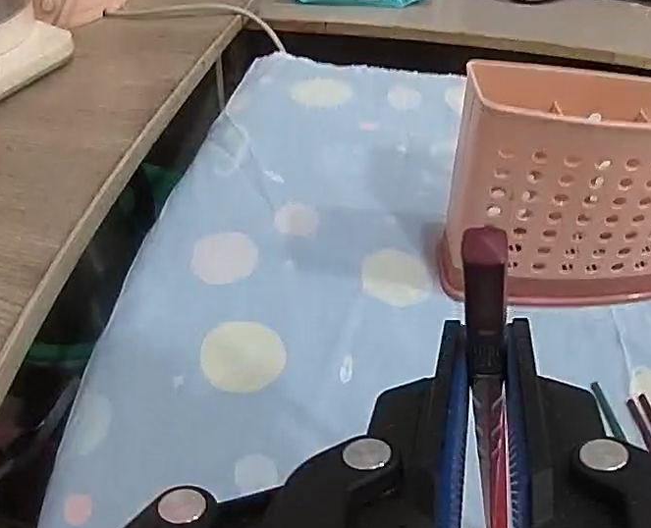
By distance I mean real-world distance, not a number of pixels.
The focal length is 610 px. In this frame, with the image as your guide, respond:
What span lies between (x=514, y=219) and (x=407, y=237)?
105 mm

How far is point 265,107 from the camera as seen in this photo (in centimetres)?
56.4

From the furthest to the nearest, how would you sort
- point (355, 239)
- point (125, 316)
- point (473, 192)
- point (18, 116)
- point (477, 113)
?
point (18, 116) > point (355, 239) > point (125, 316) > point (473, 192) > point (477, 113)

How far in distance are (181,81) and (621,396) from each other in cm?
44.3

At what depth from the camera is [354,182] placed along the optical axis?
481 millimetres

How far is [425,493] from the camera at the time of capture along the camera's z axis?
0.073 metres

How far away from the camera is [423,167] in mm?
497

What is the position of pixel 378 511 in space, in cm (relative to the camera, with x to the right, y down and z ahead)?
(0.5, 3.2, 7.4)

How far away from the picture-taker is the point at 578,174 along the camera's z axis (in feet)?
1.040

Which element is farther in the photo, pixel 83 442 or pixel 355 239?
pixel 355 239

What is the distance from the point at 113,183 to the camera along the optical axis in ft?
1.406

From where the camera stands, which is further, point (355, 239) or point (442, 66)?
point (442, 66)

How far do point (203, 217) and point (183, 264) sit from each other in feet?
0.156

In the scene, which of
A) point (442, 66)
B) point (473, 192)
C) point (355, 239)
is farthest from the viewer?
point (442, 66)

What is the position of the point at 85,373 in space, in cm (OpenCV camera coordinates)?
(-15.8, 7.3, 36.8)

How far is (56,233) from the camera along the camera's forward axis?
0.386 meters

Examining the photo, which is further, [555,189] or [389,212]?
[389,212]

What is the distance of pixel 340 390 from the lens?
350 millimetres

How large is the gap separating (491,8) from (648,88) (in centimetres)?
44.8

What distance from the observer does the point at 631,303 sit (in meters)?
0.382

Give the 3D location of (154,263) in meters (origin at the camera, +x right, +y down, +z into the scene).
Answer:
(-0.123, 0.002, 0.422)

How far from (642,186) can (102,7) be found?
0.619m

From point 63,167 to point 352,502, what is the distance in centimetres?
43.4
